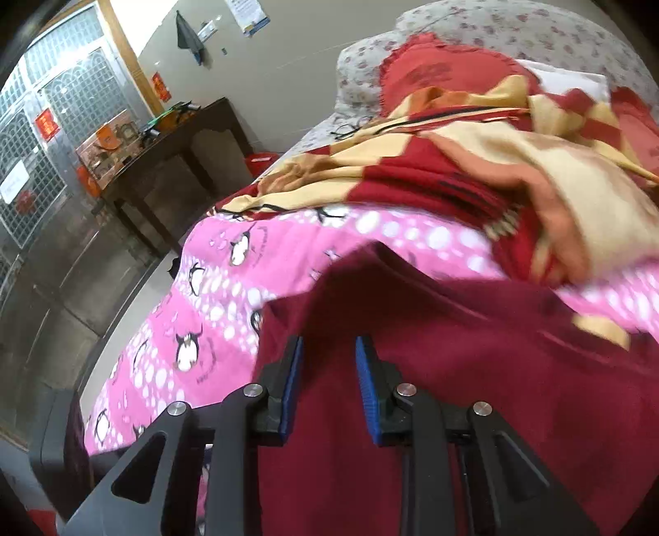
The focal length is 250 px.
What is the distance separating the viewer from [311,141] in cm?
66.5

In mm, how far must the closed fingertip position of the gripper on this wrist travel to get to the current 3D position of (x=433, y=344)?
56

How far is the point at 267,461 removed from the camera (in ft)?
0.416

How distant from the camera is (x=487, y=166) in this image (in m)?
0.165

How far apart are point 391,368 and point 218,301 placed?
226 mm

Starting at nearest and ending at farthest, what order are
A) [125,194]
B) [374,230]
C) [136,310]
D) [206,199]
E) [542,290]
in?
1. [542,290]
2. [374,230]
3. [125,194]
4. [136,310]
5. [206,199]

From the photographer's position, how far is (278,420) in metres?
0.067

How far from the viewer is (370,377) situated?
3.38 inches

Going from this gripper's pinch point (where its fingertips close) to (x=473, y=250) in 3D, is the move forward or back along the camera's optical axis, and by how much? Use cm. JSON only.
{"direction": "forward", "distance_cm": 3.3}

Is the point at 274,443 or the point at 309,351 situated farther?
the point at 309,351

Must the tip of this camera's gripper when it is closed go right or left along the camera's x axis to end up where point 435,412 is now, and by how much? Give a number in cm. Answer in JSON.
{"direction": "right", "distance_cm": 3.1}

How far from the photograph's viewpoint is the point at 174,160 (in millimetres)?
1764

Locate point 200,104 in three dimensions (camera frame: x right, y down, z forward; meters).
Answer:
(-0.919, -1.231, 1.325)

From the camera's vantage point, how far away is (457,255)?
0.165 metres

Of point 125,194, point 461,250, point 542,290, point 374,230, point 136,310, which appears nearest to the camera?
point 542,290

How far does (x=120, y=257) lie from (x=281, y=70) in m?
1.874

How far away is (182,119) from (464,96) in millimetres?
1606

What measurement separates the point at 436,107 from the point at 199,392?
0.454 metres

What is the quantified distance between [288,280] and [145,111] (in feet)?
7.892

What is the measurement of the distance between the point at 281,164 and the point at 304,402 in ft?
1.226

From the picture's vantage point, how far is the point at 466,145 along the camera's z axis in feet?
0.621

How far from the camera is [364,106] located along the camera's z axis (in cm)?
63.8

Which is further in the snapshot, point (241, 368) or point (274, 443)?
point (241, 368)

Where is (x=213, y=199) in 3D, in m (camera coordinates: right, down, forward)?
(-1.126, -0.757, 2.197)

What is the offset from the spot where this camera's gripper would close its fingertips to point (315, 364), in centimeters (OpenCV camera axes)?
(-1.0, 1.6, 1.8)

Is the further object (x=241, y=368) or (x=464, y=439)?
(x=241, y=368)

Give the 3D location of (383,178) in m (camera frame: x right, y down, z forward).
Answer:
(0.047, -0.087, 0.209)
